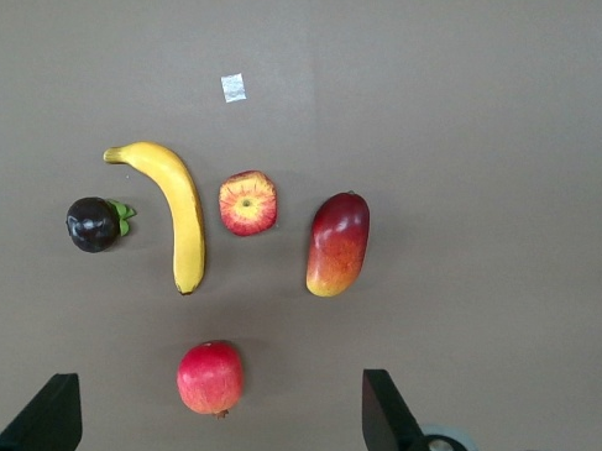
Prompt: Sorting by position in the frame with the lowest in the image listed first, which of the long yellow banana or the red pomegranate comes first?
Response: the red pomegranate

Prompt: If the dark-red mango-like fruit at (340, 242) is nudged a bit to the right in the camera view, does the horizontal gap between it and the apple shrink?
Response: no

Prompt: If I add a logo on one half, which half keeps it off the long yellow banana, right or left?
Response: right

Prompt: Seen by the camera, which item is not farther left, the dark purple fruit at (93, 224) or the red pomegranate?
Response: the red pomegranate

